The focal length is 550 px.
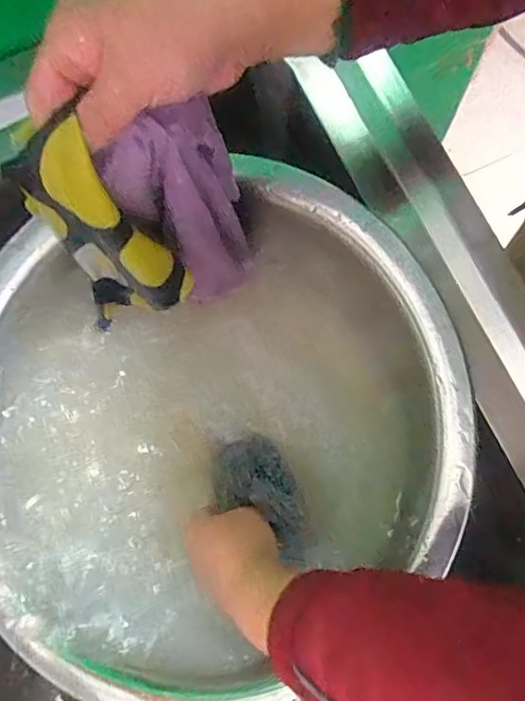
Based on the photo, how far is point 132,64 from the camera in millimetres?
259

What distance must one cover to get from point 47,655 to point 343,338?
1.178 feet

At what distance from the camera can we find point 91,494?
0.490 metres

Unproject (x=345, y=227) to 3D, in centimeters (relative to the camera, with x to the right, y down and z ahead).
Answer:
(6.4, -9.2, 41.5)

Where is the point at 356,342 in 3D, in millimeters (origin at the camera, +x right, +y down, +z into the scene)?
(90, -7, 512)

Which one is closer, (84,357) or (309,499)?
(309,499)

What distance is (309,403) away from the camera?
1.644 ft

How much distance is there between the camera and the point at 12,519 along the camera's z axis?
0.475 metres

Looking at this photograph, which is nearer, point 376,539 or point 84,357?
point 376,539

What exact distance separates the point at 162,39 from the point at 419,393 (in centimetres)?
36.1

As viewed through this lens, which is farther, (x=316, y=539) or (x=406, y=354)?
(x=406, y=354)

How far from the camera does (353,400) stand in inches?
19.88

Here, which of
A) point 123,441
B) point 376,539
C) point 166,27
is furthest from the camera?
point 123,441

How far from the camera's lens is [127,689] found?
426 millimetres

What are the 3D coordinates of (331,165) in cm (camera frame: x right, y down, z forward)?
(6.5, -17.0, 51.0)

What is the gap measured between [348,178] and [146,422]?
295 millimetres

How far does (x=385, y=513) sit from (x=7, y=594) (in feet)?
1.031

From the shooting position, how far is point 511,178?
146.7 centimetres

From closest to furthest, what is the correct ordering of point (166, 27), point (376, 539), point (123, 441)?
point (166, 27) < point (376, 539) < point (123, 441)

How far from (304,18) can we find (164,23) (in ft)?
0.231

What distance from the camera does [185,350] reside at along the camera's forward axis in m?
0.511

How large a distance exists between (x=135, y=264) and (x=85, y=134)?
3.79 inches

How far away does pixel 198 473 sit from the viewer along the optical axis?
48.5 centimetres
